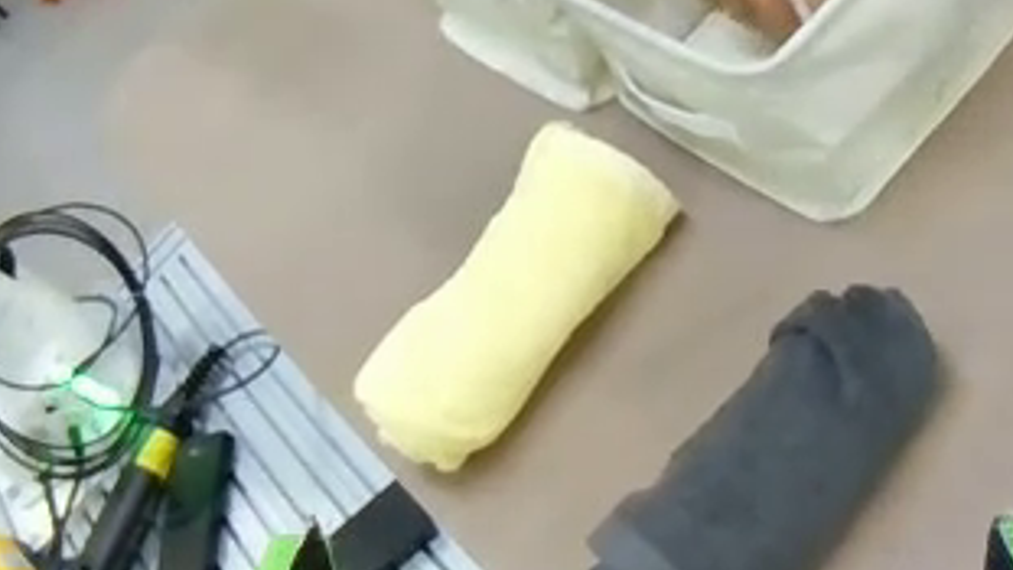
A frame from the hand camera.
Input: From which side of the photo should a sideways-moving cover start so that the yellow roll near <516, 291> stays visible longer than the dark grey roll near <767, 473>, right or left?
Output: Right
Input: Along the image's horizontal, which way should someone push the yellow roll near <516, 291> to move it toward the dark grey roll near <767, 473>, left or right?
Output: Right
